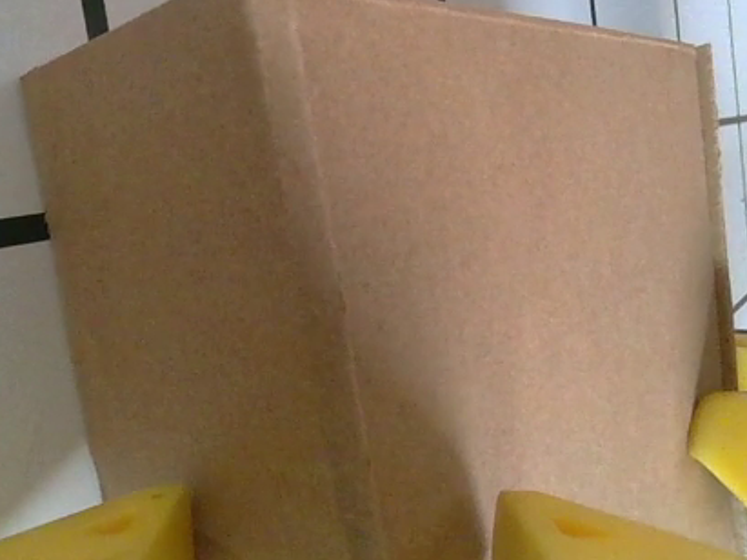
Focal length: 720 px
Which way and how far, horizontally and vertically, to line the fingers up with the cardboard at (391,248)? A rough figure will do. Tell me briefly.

Slide 1 centimeter to the right and 4 centimeters up.

